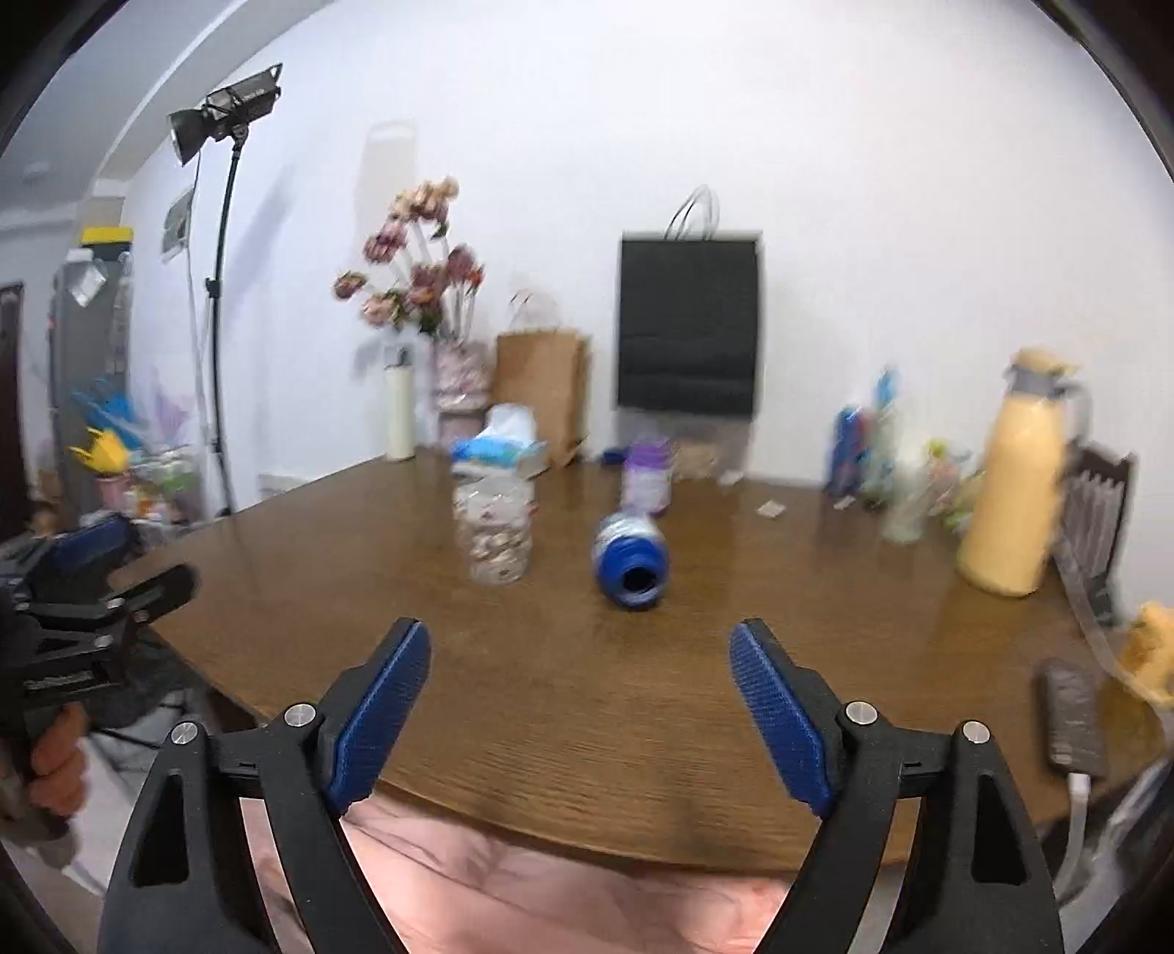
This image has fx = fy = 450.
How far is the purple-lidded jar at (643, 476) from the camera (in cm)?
61.5
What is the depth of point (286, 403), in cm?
115.6
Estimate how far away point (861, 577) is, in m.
0.440
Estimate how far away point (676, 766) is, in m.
0.220
